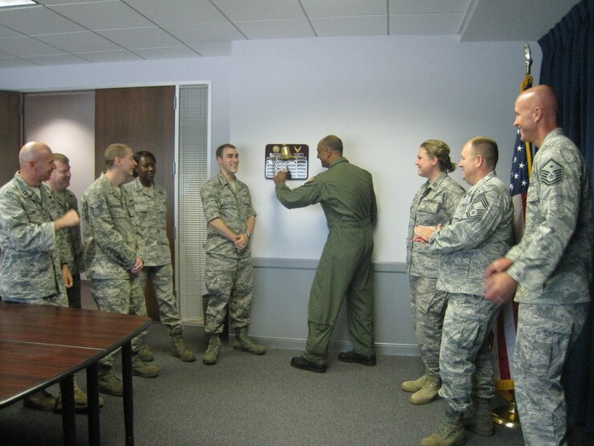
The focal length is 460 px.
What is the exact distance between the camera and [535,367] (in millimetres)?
1818

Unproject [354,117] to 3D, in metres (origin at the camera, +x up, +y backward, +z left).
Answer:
(0.90, -3.86, -0.48)

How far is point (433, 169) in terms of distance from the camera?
2.98 metres

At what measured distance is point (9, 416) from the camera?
2645 millimetres

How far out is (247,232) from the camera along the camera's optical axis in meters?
3.77

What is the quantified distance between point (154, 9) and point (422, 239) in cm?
261

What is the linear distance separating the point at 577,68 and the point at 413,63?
1289 mm

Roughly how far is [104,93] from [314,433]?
406 centimetres

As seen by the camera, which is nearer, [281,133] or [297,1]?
[297,1]

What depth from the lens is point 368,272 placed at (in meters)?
3.64

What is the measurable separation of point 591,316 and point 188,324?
3485 mm

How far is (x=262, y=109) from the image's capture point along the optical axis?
13.1ft

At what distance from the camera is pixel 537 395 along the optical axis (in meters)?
1.84

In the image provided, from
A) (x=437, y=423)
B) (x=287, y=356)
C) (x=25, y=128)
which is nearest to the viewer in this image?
(x=437, y=423)

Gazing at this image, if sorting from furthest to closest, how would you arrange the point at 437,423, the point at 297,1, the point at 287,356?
the point at 287,356 → the point at 297,1 → the point at 437,423

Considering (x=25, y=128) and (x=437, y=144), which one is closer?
(x=437, y=144)

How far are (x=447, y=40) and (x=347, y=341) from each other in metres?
2.63

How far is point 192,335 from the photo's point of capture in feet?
14.1

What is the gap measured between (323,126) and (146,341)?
2.42m

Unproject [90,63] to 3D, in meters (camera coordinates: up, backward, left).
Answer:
(1.69, -4.88, 2.19)

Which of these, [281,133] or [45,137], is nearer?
[281,133]

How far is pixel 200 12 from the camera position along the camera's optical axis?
3442 millimetres

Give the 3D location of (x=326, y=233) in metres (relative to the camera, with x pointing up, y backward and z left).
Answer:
(-0.09, -3.92, -0.25)
